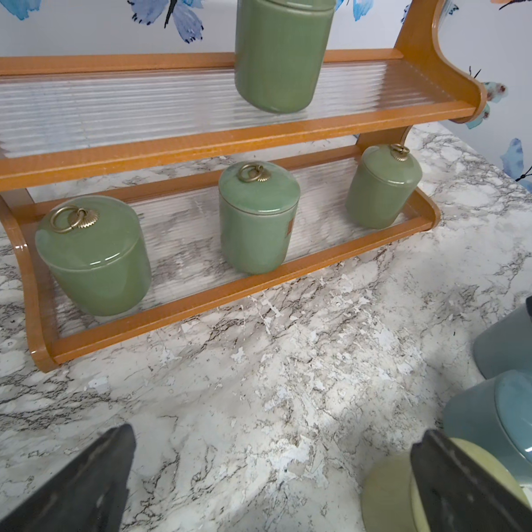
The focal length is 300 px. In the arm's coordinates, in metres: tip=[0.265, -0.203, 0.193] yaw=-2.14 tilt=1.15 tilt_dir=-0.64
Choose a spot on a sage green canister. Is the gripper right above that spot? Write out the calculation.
Sage green canister: pixel (283, 28)
Where the gripper would land: (234, 490)
Offset right in the image ≈ 0.003 m
Offset up in the image ≈ 0.244 m
Image right, in the arm's axes = (cos(yaw), sin(yaw)) = (cos(-2.14), sin(-2.14)) = (-0.539, -0.842)
Image up, in the arm's axes = (-sin(yaw), cos(yaw)) = (0.842, -0.539)
Move = offset right * image right + offset up * image up = 0.003 * (-0.539, -0.842) + 0.244 * (0.842, -0.539) = (0.204, -0.134) m
Goal = tip + move = (0.265, -0.203) + (0.204, -0.134) = (0.469, -0.337) m
Length of the move = sqrt(0.204^2 + (-0.134)^2) = 0.244 m
Lined up (within 0.02 m)? 0.244 >= 0.02, so no
